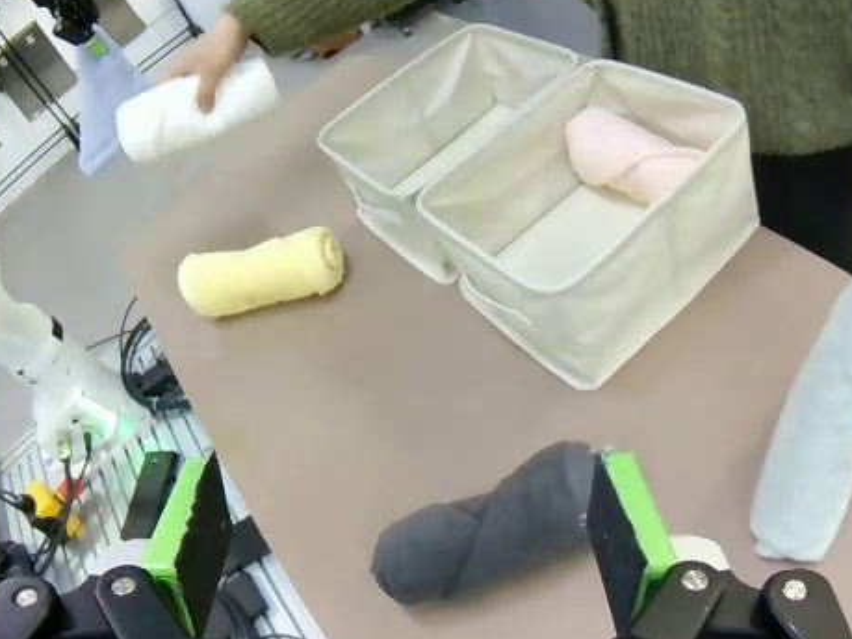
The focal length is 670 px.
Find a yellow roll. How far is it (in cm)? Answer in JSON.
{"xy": [296, 266], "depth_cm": 80.6}
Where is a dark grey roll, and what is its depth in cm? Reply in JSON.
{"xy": [457, 548], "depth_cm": 49.0}
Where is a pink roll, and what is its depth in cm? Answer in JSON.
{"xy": [619, 155], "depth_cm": 68.4}
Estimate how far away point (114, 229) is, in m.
3.104
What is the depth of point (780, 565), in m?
0.440
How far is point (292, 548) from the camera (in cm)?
63.3
